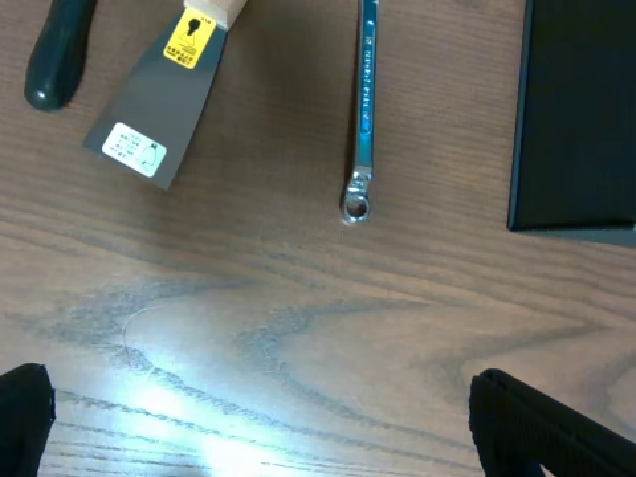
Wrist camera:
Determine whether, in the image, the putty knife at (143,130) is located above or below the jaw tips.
Above
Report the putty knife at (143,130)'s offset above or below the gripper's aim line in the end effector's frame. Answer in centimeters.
Up by 2.4 cm
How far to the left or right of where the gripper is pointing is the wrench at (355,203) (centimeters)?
Right by 5.2 cm
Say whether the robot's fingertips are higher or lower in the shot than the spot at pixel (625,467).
Higher
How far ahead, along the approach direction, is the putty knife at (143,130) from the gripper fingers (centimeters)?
15.9 cm
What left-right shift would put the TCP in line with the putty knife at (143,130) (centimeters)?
Left by 6.3 cm
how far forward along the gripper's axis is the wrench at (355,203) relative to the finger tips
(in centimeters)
15.6 cm
